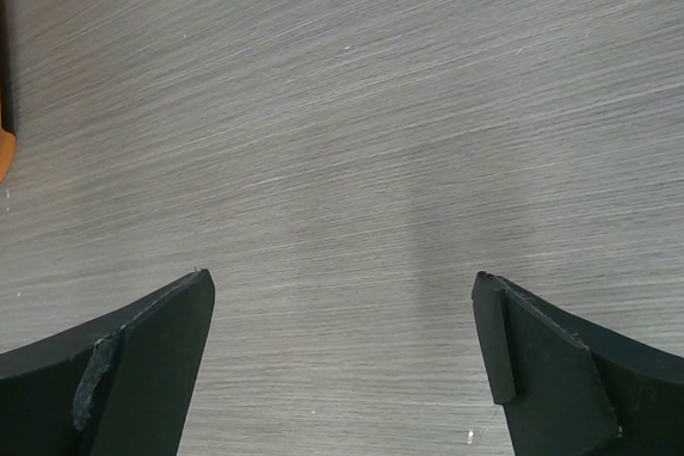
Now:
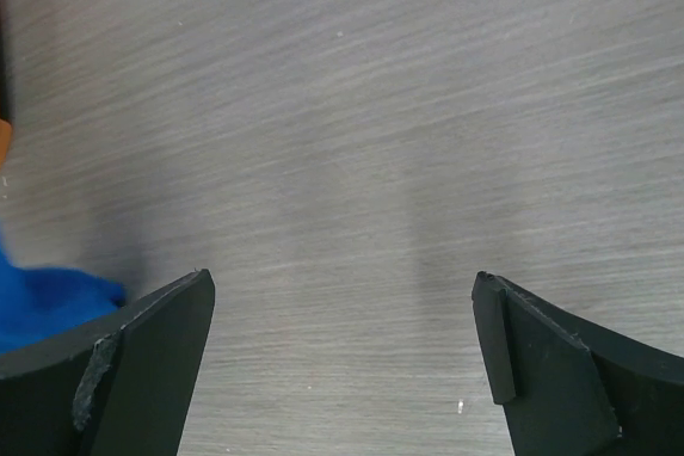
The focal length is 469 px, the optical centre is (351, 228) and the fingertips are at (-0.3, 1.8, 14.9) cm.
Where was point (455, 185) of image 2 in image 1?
[464, 205]
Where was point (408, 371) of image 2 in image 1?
[416, 398]
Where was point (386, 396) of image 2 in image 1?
[393, 424]
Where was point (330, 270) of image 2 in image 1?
[334, 291]
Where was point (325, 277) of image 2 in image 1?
[329, 298]
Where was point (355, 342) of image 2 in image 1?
[360, 365]
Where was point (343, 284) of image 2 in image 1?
[348, 306]
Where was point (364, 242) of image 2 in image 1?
[370, 262]
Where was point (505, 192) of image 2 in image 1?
[515, 213]
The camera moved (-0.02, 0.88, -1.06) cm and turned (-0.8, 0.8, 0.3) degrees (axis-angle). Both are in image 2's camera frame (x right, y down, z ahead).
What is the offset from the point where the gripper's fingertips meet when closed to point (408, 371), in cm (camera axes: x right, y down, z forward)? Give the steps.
Same point in image 1: (416, 398)
Lens distortion: small
With the camera's turn undone = (416, 398) rotated by (0.8, -0.8, -0.3) degrees = (410, 390)
Shift in y = 390 − 371 = 19 px
Pixels from centre = 390 − 228 = 162 px
Depth = (focal length × move down − pixels from centre × move ahead) ÷ shift = (469 × 0.88 − 162 × (-1.06)) ÷ 19 = (412.72 − (-171.72)) ÷ 19 = 584.44 ÷ 19 = 30.8 cm
Right of the camera = (x − centre x) × depth ÷ focal length = (408 − 351) × 30.8 ÷ 469 = 3.7 cm
Down from the camera = (y − centre y) × depth ÷ focal length = (371 − 228) × 30.8 ÷ 469 = 9.4 cm
From the fingertips = (right, down, depth) − fingertips = (3.7, 9.4, 30.8) − (-0.3, 1.8, 14.9) = (4.0, 7.6, 15.9) cm
Between the fingers? no
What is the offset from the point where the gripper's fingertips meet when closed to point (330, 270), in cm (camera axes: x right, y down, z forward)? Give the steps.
Same point in image 1: (334, 291)
Lens distortion: small
With the camera's turn undone = (334, 291) rotated by (0.8, -0.8, -0.3) degrees = (328, 284)
Shift in y = 284 − 270 = 14 px
Pixels from centre = 284 − 228 = 56 px
Depth = (focal length × move down − pixels from centre × move ahead) ÷ shift = (469 × 0.88 − 56 × (-1.06)) ÷ 14 = (412.72 − (-59.36)) ÷ 14 = 472.08 ÷ 14 = 33.7 cm
Right of the camera = (x − centre x) × depth ÷ focal length = (330 − 351) × 33.7 ÷ 469 = -1.5 cm
Down from the camera = (y − centre y) × depth ÷ focal length = (270 − 228) × 33.7 ÷ 469 = 3.0 cm
From the fingertips = (right, down, depth) − fingertips = (-1.5, 3.0, 33.7) − (-0.3, 1.8, 14.9) = (-1.2, 1.2, 18.8) cm
Between the fingers? no
